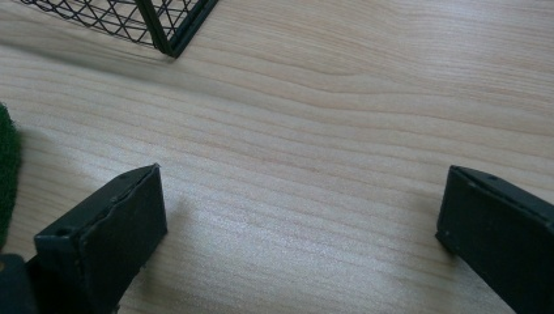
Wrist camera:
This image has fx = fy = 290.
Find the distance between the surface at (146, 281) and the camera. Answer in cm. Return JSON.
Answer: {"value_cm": 8.8}
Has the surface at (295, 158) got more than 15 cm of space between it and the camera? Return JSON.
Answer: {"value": false}
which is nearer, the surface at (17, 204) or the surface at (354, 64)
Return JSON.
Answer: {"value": "surface at (17, 204)"}
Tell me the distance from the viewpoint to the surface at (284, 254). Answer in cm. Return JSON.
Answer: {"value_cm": 9.1}
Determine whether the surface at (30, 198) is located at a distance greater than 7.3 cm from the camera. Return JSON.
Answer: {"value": true}
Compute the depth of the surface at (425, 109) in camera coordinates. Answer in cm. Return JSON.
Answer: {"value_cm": 11.6}
